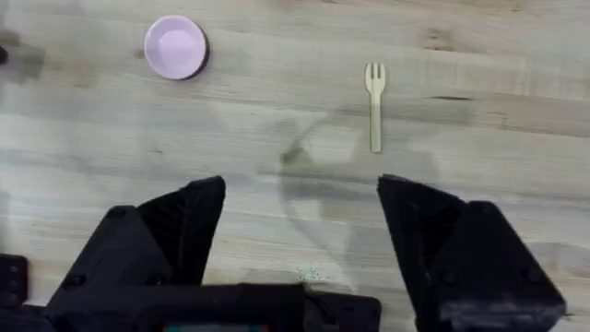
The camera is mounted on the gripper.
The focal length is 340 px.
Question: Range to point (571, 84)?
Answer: 42.3 cm

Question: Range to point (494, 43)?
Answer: 42.2 cm

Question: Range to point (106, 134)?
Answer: 45.2 cm

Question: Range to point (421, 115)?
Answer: 43.4 cm

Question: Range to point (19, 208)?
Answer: 46.7 cm

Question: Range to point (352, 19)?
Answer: 42.5 cm

